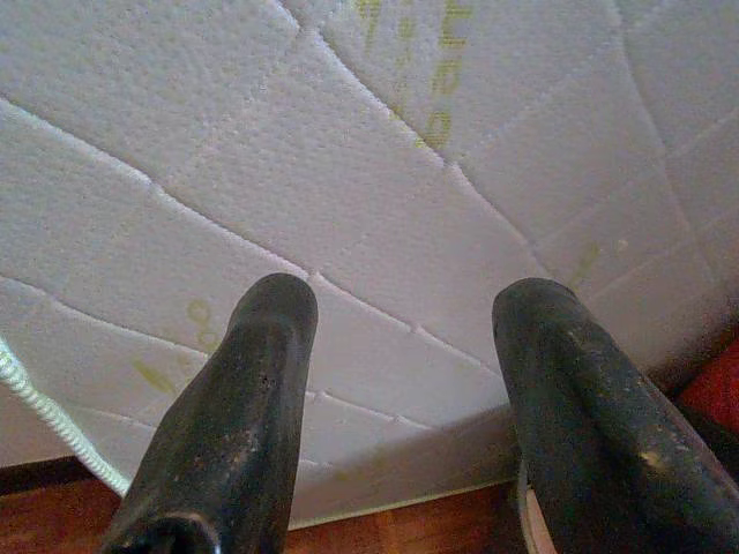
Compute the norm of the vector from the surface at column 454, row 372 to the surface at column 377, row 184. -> 23.3 centimeters.
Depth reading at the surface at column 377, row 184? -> 27.9 centimeters.
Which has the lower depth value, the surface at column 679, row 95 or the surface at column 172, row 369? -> The surface at column 679, row 95.
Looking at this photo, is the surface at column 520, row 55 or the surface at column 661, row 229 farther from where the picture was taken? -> The surface at column 661, row 229.
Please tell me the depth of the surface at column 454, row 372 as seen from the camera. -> 44.5 centimeters.
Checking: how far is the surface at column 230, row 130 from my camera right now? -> 23.9 centimeters.
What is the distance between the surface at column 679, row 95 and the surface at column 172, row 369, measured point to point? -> 39.6 centimeters.
